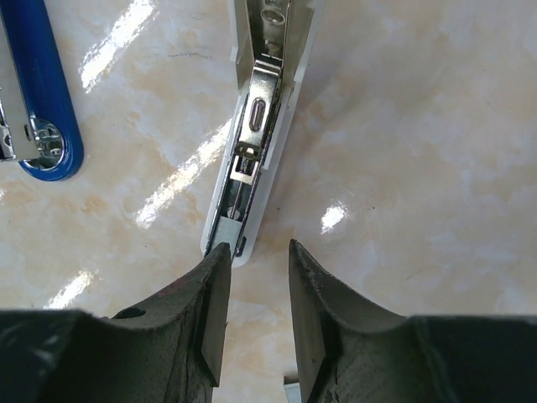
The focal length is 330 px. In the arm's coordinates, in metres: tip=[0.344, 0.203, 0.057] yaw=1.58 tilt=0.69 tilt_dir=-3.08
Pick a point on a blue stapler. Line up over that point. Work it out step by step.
Blue stapler: pixel (39, 134)
Going straight down, the gripper lands at: (264, 225)
Error right in the picture ≈ -0.121 m
Error up in the picture ≈ 0.051 m
Picture right, in the arm's axes = (cos(yaw), sin(yaw)) = (cos(1.58), sin(1.58)) = (-0.009, 1.000)
Picture up, in the arm's axes = (-sin(yaw), cos(yaw)) = (-1.000, -0.009)
Move = error right · picture right + error up · picture up = -0.121 · (-0.009, 1.000) + 0.051 · (-1.000, -0.009) = (-0.050, -0.121) m
New position = tip + move = (0.344, 0.203) + (-0.050, -0.121) = (0.294, 0.082) m
Length of the move = √((-0.050)² + (-0.121)²) = 0.131 m
Lined up before moving (within 0.02 m)? 0.131 ≥ 0.02, so no
